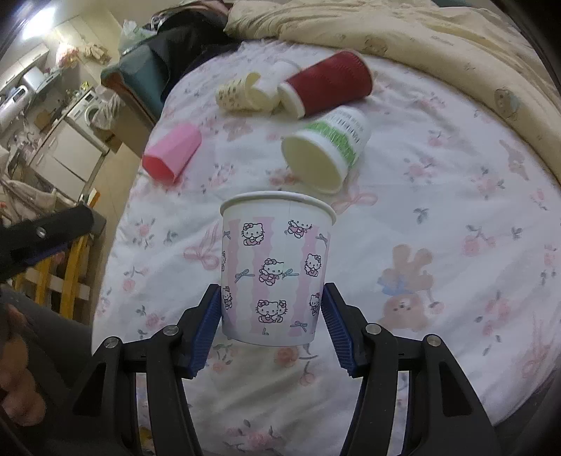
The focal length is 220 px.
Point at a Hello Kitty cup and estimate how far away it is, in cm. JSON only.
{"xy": [277, 235], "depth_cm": 9.7}
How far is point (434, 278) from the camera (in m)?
0.14
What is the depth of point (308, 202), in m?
0.10
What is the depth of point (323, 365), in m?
0.14
